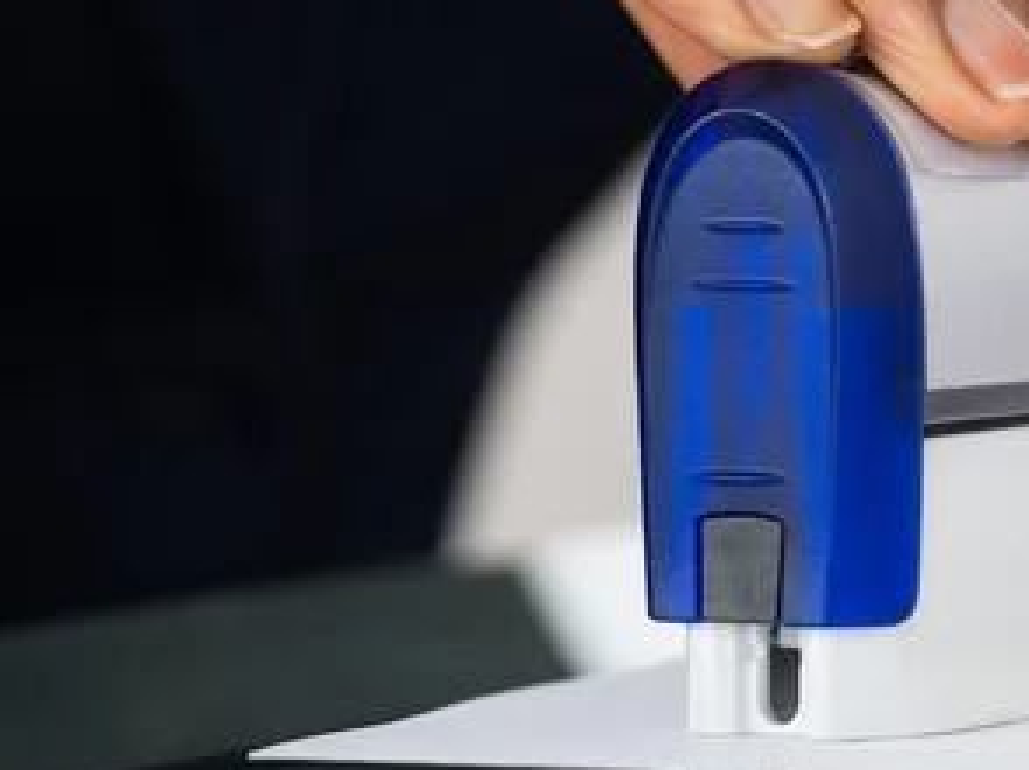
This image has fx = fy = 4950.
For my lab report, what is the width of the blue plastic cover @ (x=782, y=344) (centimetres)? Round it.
3 cm or so.
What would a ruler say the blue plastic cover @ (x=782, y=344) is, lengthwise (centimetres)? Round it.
It comes to about 6 cm.
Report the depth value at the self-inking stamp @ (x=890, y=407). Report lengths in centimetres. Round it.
It's about 56 cm away.
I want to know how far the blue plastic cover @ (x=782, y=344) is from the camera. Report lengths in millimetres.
562 mm or so.
